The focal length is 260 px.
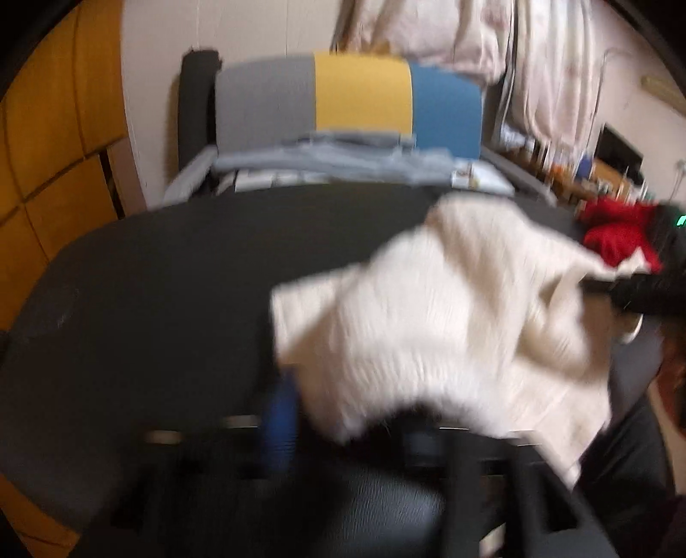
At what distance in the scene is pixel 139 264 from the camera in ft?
0.96

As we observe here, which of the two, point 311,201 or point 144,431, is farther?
point 311,201

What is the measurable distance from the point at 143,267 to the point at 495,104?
66.36 inches

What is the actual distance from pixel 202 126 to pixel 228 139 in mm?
163

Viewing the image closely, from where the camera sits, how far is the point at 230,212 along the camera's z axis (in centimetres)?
38.4

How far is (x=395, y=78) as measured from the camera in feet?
2.46

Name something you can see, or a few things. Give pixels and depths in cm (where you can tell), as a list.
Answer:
- dark table (150,292): 25.5 cm
- red garment (618,236)

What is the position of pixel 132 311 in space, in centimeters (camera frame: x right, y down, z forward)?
(-23.9, 1.4, 23.3)

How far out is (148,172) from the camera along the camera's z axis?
3.305 ft

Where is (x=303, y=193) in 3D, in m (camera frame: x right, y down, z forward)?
(-0.065, -0.184, 0.428)

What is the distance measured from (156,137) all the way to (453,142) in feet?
4.66

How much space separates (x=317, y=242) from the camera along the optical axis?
317 millimetres

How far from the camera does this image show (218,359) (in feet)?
0.66

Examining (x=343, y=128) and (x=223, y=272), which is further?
(x=343, y=128)

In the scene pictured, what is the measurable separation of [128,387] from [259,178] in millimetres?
681

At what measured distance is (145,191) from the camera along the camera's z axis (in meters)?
1.07

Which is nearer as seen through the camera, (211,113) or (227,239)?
(227,239)

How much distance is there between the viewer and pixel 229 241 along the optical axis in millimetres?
324
